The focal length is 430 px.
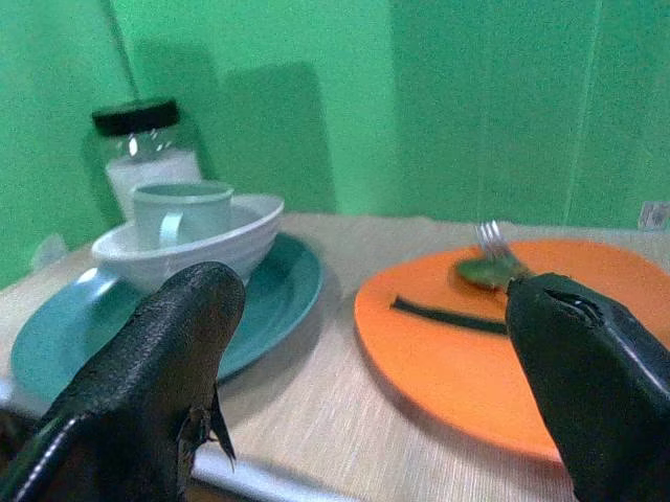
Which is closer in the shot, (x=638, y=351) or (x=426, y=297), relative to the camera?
(x=638, y=351)

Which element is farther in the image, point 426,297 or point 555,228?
point 555,228

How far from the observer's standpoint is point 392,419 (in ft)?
0.805

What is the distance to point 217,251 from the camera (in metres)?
0.300

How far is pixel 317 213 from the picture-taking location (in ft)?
1.736

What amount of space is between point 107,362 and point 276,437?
0.663ft

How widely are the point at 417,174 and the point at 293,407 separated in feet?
0.962

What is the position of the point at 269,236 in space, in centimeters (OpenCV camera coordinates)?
(-5.4, -1.3, 33.9)

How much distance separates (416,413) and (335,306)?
0.402 feet

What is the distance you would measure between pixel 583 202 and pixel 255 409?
363mm

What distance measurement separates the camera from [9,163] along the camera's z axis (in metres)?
0.441

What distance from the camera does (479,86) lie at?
40.3 cm

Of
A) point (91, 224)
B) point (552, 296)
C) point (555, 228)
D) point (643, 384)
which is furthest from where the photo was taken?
point (91, 224)

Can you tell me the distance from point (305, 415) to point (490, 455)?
0.105 meters

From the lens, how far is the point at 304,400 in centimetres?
26.6

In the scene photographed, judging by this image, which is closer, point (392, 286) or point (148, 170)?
point (392, 286)

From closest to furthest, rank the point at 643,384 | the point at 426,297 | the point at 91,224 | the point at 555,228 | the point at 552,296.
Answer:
the point at 643,384 → the point at 552,296 → the point at 426,297 → the point at 555,228 → the point at 91,224

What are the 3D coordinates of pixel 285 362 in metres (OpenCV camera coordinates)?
(-0.037, 0.076, 0.298)

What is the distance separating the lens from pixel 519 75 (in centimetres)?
38.7

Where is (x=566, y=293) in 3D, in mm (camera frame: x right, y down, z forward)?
(44, 8, 82)

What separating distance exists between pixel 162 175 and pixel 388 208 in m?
0.264

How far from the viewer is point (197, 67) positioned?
498mm

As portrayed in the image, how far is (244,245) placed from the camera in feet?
1.036
